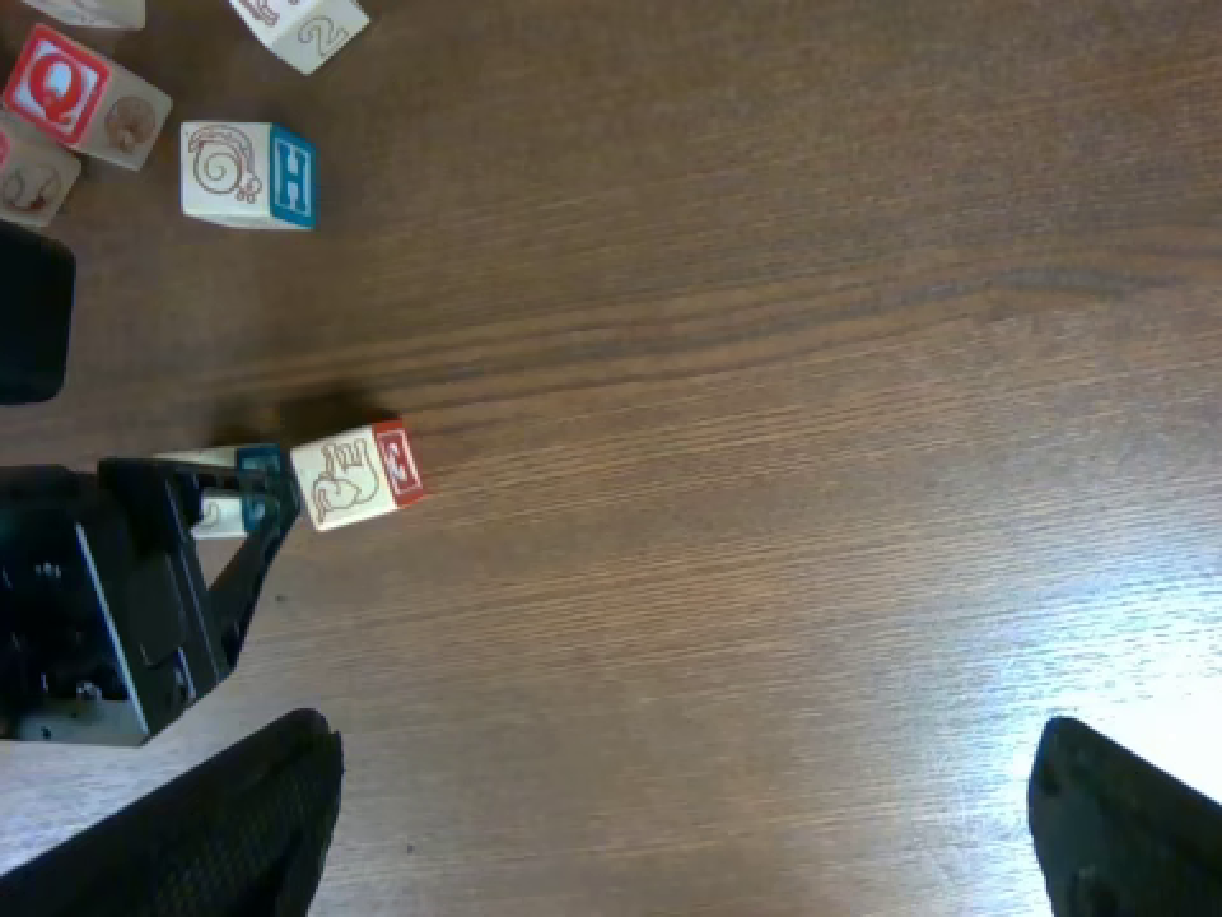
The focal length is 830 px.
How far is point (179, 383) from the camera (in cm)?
31.1
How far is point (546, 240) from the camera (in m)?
0.297
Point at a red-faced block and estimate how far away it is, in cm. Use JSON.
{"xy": [80, 98], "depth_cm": 27.4}
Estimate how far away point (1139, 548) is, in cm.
29.5
